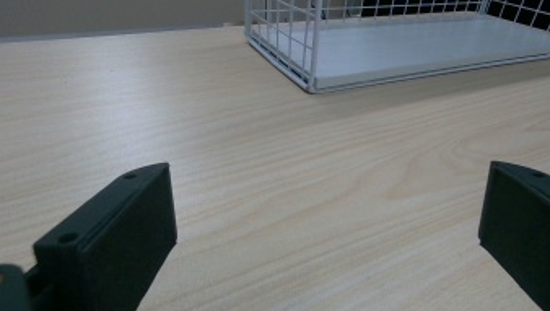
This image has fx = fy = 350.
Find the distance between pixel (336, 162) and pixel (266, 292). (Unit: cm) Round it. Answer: 10
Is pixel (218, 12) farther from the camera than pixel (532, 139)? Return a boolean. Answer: true
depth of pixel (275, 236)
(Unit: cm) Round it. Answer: 17
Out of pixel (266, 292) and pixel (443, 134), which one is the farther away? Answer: pixel (443, 134)
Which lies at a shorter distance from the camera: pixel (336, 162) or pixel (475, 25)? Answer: pixel (336, 162)
